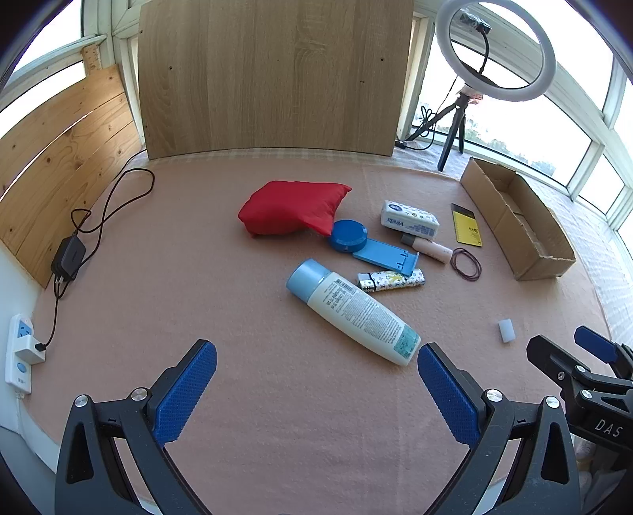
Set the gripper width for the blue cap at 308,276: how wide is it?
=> 3.0 cm.
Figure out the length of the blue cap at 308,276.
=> 4.3 cm.
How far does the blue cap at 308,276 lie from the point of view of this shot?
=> 25.8 cm.
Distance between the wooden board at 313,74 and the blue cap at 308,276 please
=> 40.1 cm.
